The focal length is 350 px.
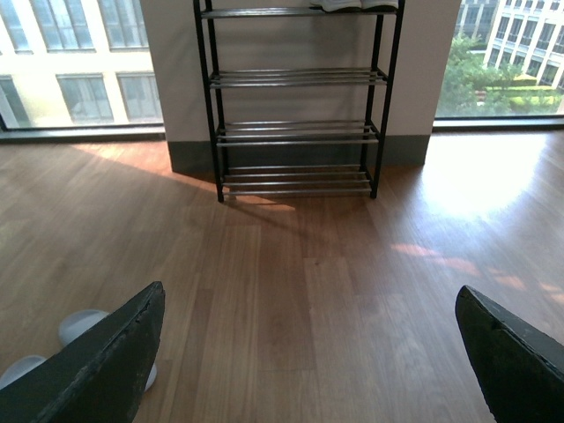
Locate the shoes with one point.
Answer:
(353,4)

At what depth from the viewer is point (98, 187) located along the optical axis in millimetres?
1196

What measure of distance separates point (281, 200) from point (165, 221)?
0.36m

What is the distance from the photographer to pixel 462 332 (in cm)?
9.7

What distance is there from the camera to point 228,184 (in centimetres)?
114.3

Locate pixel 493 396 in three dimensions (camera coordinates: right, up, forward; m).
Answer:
(0.051, -0.044, 0.084)

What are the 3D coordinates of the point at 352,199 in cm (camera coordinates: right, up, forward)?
(22.3, 5.1, 111.2)

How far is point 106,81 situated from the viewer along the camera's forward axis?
56.24 inches

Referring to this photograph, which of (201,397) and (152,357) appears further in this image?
(201,397)

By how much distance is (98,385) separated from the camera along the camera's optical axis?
0.222ft

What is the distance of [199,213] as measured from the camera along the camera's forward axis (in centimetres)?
105.3

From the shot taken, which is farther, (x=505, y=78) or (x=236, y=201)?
(x=505, y=78)

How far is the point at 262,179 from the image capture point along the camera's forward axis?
4.021 ft

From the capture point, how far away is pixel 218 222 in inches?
39.83

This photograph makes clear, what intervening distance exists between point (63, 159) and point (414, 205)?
133.5 cm

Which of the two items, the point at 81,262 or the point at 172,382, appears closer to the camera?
the point at 172,382

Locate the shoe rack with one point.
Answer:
(295,132)

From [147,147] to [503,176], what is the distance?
1.38m

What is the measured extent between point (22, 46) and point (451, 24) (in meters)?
1.55
